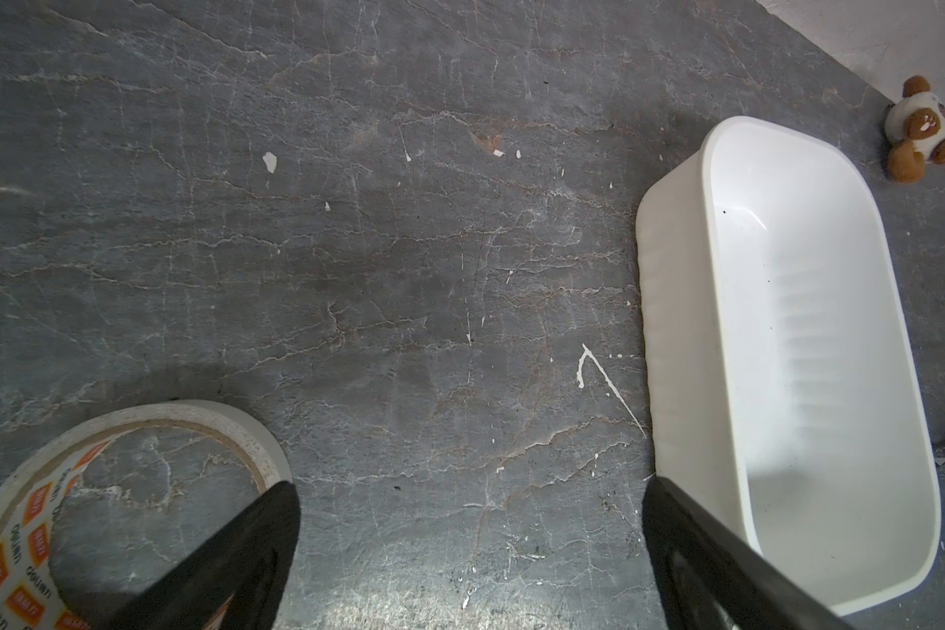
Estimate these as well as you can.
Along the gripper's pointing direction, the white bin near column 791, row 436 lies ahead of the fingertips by 13cm.
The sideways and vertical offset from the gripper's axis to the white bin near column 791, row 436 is 24cm to the right and 11cm down.
